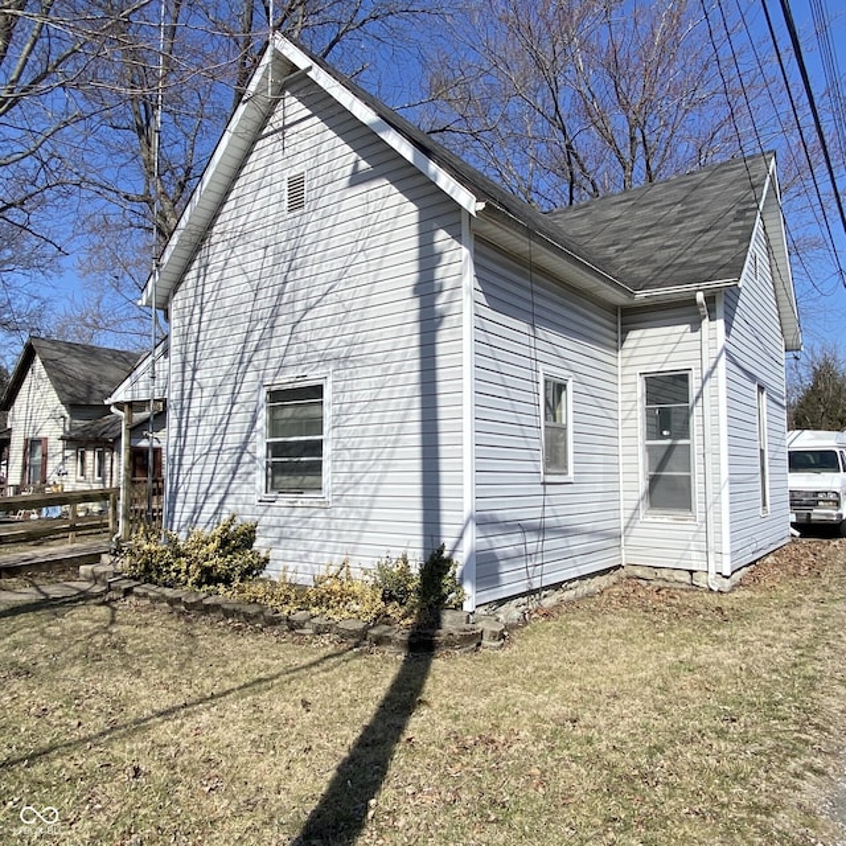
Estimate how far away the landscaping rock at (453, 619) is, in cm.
635.9
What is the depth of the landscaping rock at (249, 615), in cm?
708.2
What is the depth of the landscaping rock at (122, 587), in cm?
838.3
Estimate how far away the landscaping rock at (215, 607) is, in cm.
745.7
